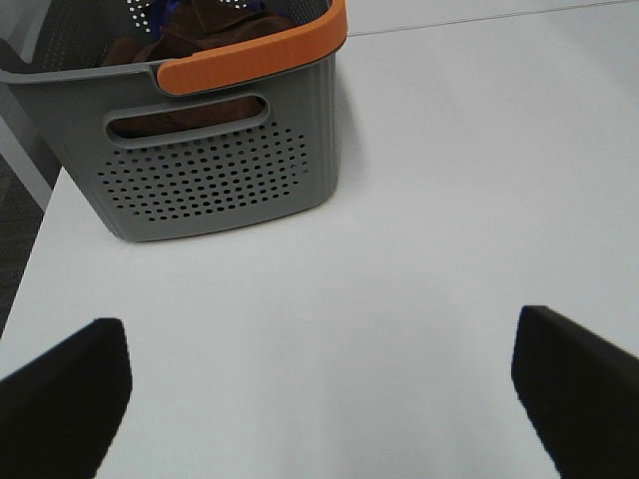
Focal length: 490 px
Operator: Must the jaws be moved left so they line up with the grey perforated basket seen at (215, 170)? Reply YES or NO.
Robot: YES
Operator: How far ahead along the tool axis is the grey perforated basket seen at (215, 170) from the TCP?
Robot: approx. 29.6 centimetres
